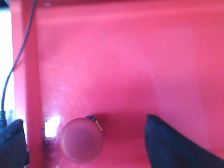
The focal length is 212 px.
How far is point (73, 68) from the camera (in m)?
0.27
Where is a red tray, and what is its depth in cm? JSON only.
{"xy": [129, 62], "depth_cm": 27.1}
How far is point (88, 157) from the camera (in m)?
0.18
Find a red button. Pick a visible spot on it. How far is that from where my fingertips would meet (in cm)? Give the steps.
Where the fingertips would meet: pixel (87, 133), depth ≈ 11.7 cm
Red button: pixel (81, 139), depth ≈ 18.3 cm
Ahead = object depth - fingertip depth = 18.3 - 11.7 = 6.6 cm
Right of the fingertips ≈ -0.5 cm
Down from the fingertips ≈ 2.3 cm
Straight-line distance = sqrt(ahead^2 + right^2 + down^2) = sqrt(6.6^2 + (-0.5)^2 + 2.3^2) = 7.0 cm
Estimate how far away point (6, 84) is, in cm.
26.0
